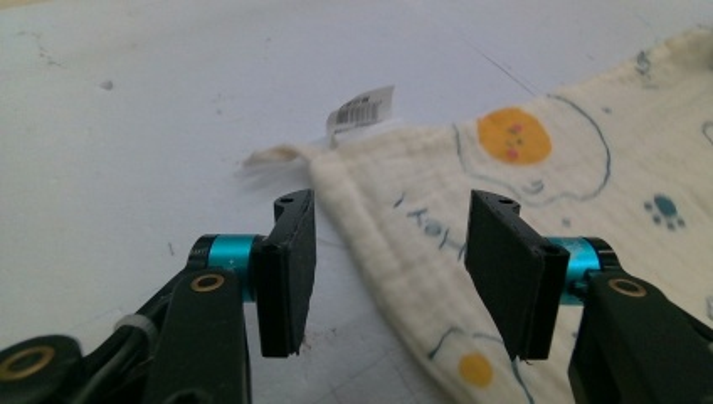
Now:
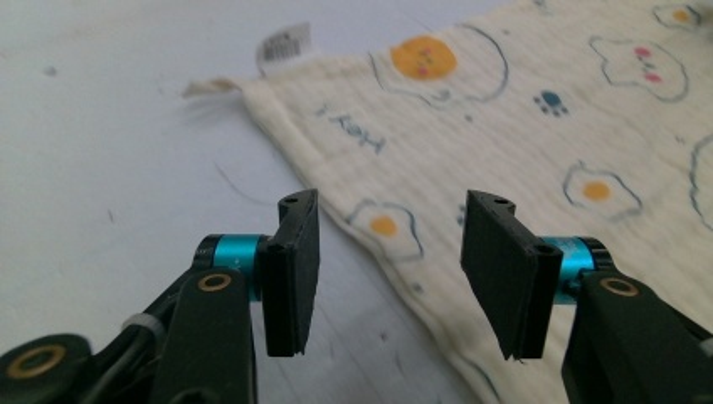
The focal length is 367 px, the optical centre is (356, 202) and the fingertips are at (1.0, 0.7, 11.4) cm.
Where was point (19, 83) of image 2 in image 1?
[77, 95]
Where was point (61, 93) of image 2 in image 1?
[119, 109]
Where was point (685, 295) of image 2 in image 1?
out of view
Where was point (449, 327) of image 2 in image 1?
out of view
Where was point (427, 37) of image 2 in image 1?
[517, 110]
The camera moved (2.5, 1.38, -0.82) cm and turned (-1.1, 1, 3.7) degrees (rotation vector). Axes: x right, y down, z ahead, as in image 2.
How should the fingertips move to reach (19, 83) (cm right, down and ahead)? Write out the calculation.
Same point in image 1: (77, 95)
Lens distortion: small
Without the rotation = (77, 95) rotated by (1.1, -1, -3.7) degrees = (58, 105)
Parallax in x = 58 − 19 = 39 px
Pixels from centre = 58 − 356 = -298 px
Depth = (focal length × move right − pixels from centre × move ahead) ÷ parallax = (367 × 2.5 − (-298) × (-0.82)) ÷ 39 = (917.5 − 244.36) ÷ 39 = 673.14 ÷ 39 = 17.3 cm
Right of the camera ≈ -16.1 cm
Down from the camera ≈ -5.7 cm
From the fingertips = (right, down, depth) − fingertips = (-16.1, -5.7, 17.3) − (1.0, 0.7, 11.4) = (-17.1, -6.4, 5.9) cm
Would the fingertips close on that exact spot? no
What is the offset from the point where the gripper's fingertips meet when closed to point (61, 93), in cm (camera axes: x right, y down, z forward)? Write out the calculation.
Same point in image 1: (119, 109)
Lens distortion: small
Without the rotation = (119, 109) rotated by (1.1, -1, -3.7) degrees = (103, 116)
Parallax in x = 103 − 61 = 42 px
Pixels from centre = 103 − 356 = -253 px
Depth = (focal length × move right − pixels from centre × move ahead) ÷ parallax = (367 × 2.5 − (-253) × (-0.82)) ÷ 42 = (917.5 − 207.46) ÷ 42 = 710.04 ÷ 42 = 16.9 cm
Right of the camera ≈ -13.8 cm
Down from the camera ≈ -5.1 cm
From the fingertips = (right, down, depth) − fingertips = (-13.8, -5.1, 16.9) − (1.0, 0.7, 11.4) = (-14.8, -5.8, 5.5) cm
Would the fingertips close on that exact spot? no
